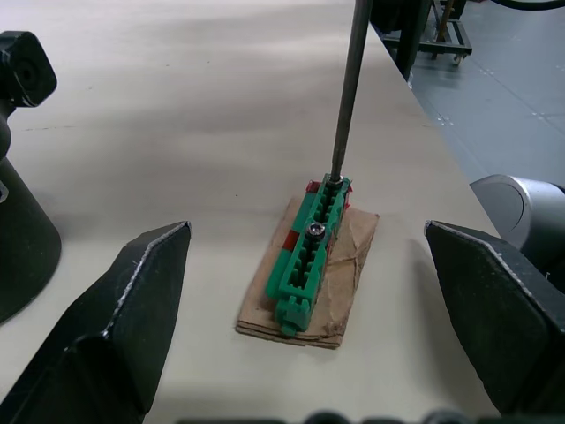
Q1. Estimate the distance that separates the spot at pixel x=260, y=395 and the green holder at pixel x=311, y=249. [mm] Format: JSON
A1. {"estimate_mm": 38}

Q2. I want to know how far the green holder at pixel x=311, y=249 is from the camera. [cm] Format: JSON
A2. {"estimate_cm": 9.5}

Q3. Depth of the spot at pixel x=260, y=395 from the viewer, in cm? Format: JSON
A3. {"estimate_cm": 8.2}

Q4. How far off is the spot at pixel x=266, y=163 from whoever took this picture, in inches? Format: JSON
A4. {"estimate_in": 5.4}

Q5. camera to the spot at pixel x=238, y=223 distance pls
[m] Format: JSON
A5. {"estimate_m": 0.117}

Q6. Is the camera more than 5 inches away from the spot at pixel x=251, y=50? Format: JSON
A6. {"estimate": true}

